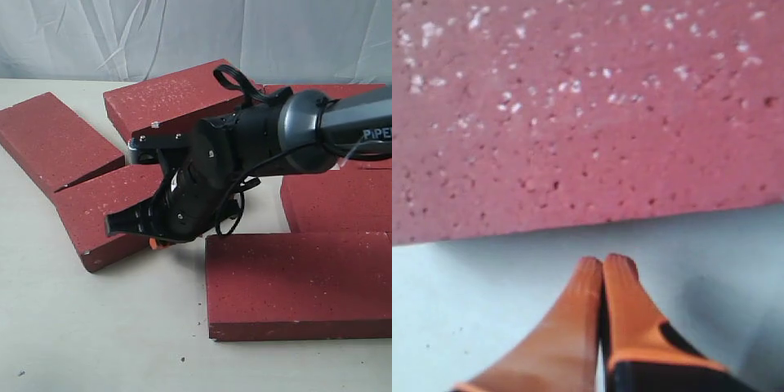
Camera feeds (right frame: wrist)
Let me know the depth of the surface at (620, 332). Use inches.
It's about 3.1 inches away.
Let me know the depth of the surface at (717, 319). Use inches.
It's about 5.7 inches away.
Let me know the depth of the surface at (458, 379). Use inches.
It's about 7.0 inches away.
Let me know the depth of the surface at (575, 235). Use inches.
It's about 6.3 inches away.
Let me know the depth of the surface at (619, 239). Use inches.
It's about 6.1 inches away.
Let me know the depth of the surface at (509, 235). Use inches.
It's about 6.6 inches away.
